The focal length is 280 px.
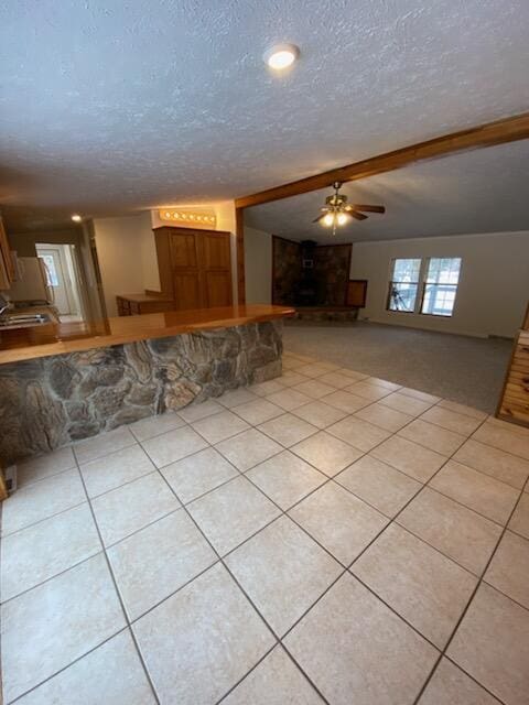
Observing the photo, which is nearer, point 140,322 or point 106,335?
point 106,335

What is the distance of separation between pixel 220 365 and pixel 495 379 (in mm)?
3479

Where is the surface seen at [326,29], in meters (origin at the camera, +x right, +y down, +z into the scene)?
(0.24, -1.25, 1.09)

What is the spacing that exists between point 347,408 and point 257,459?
1.20 metres

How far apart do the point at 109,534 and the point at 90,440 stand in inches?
42.7

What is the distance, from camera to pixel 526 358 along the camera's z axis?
7.80 ft

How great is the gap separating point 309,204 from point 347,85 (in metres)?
3.62

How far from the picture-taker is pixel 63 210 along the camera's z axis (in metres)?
4.18

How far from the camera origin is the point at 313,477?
1.90 meters

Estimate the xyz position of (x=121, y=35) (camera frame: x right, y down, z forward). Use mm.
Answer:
(-528, -1172, 1040)

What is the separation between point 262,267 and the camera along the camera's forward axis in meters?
7.09

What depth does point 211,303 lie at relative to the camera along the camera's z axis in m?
5.06

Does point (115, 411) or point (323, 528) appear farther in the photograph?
point (115, 411)

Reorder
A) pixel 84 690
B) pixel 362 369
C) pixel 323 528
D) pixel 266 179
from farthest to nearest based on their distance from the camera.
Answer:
pixel 362 369 → pixel 266 179 → pixel 323 528 → pixel 84 690

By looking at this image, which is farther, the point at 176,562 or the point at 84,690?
the point at 176,562

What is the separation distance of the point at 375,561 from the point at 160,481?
1332mm

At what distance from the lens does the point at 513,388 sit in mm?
2498

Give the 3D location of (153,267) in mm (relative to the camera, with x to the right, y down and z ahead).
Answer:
(-1924, -1484, 4887)

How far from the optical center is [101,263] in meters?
5.02

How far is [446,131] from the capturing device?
83.1 inches

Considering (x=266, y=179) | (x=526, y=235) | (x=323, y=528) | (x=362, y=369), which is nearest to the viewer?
(x=323, y=528)

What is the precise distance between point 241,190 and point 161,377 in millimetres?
2687

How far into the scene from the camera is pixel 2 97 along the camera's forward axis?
1.32 metres
